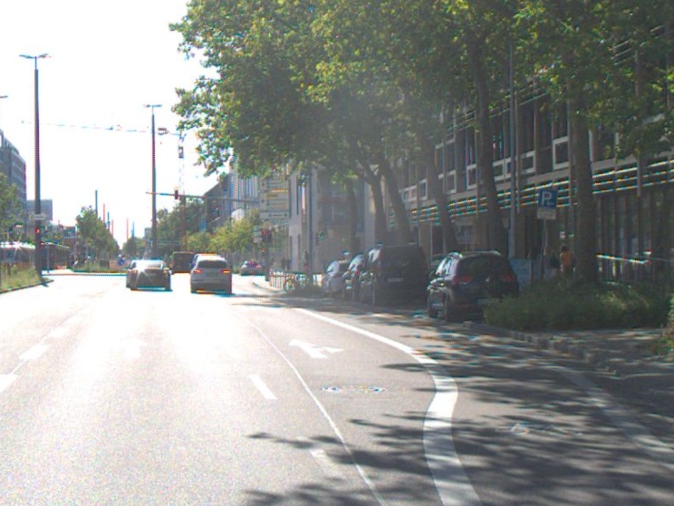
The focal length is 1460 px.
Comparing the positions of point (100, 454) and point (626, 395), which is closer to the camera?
point (100, 454)

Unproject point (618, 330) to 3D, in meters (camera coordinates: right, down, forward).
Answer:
(4.92, 1.30, 26.74)

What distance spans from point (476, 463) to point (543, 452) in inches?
33.7

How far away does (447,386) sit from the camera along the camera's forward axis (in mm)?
17513

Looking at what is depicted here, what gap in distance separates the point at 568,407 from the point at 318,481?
228 inches

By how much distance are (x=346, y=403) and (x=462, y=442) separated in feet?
10.1

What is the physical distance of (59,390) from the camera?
16307 millimetres

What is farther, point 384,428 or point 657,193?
point 657,193

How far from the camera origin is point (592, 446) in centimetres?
1233

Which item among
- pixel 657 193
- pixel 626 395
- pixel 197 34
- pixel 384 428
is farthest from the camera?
pixel 197 34

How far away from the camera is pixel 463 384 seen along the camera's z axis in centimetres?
1758

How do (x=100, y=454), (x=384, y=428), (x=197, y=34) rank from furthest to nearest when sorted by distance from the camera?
(x=197, y=34)
(x=384, y=428)
(x=100, y=454)

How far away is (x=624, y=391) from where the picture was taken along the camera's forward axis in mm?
17295

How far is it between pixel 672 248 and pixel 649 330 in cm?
2398

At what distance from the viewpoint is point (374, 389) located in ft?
56.1

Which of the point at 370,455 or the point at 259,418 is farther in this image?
the point at 259,418

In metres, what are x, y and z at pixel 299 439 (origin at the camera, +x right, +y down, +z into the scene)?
(-0.32, 1.50, 12.43)

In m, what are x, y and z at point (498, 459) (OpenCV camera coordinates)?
(1.22, 1.50, 11.40)

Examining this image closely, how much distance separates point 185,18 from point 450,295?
3276cm

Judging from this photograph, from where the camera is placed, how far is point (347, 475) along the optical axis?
1038 centimetres

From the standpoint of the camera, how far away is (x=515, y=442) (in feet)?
41.2

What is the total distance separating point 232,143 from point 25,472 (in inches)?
2540

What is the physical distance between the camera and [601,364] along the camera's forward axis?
21475mm
